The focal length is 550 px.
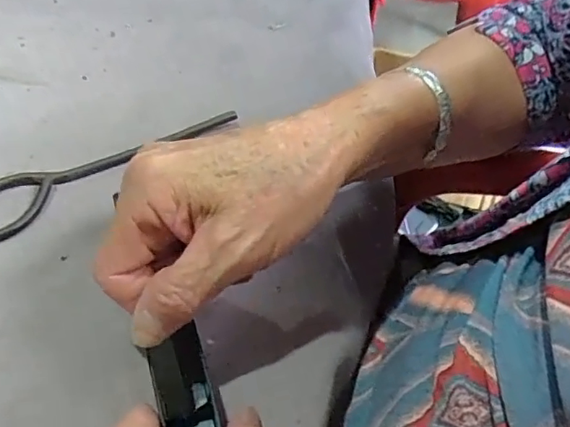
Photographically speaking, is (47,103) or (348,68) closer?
(47,103)

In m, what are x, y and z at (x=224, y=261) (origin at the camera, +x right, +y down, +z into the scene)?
(-0.023, 0.018, 0.207)

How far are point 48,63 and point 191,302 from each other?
0.279 metres

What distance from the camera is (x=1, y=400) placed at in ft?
0.795

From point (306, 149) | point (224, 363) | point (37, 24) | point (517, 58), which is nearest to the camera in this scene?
point (306, 149)

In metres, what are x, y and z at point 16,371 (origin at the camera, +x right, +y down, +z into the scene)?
(-0.125, 0.074, 0.252)

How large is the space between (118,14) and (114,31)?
0.077 feet

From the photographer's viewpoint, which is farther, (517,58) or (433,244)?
(433,244)

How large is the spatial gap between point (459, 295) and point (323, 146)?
12.5 centimetres

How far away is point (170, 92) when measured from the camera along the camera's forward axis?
0.388 metres

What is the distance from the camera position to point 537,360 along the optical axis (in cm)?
22.9

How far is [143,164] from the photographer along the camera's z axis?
21.2cm

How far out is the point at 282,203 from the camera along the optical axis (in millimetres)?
212

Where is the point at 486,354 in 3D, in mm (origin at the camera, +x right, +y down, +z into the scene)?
(89, 62, 248)

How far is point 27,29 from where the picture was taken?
0.427 metres

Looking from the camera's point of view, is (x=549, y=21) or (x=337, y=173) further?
(x=549, y=21)

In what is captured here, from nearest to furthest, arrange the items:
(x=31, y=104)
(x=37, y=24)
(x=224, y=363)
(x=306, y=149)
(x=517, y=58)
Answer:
(x=306, y=149) → (x=224, y=363) → (x=517, y=58) → (x=31, y=104) → (x=37, y=24)

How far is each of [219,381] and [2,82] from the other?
0.276 meters

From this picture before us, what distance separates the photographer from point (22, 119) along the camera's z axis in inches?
14.43

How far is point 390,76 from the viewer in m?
0.284

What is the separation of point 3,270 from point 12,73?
0.179m

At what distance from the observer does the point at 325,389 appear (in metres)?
0.270

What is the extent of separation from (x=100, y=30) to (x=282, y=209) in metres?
0.301
